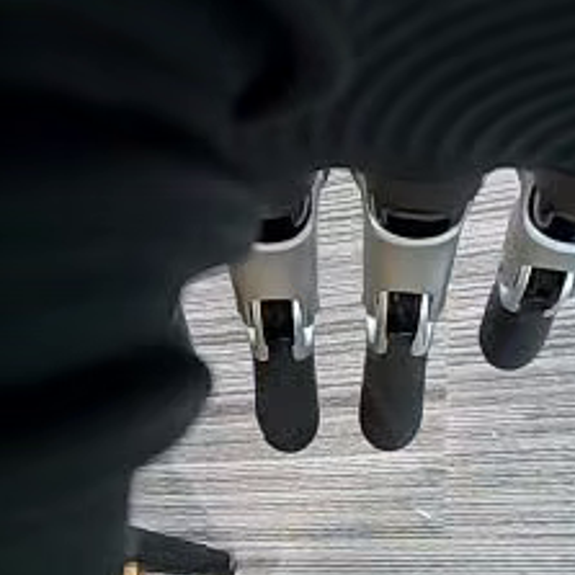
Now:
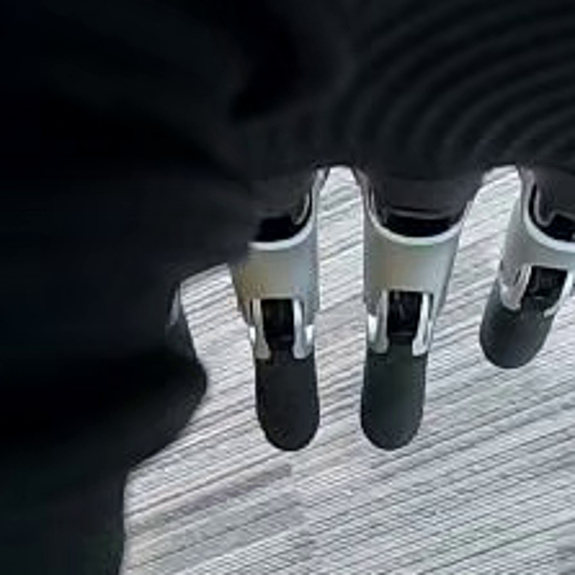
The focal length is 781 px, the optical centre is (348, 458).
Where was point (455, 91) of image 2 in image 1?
on the gripper
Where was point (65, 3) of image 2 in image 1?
on the gripper
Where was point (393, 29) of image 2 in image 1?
on the gripper
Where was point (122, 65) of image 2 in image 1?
on the gripper
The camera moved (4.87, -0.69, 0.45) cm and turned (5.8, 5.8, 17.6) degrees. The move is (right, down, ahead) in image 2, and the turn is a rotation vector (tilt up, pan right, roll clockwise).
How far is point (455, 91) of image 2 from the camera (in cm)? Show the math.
Match in image 1: it moves with the camera, so can't triangulate
Depth ≈ 7.4 cm
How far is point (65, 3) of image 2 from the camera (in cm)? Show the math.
Match in image 1: it moves with the camera, so can't triangulate
Depth ≈ 4.0 cm
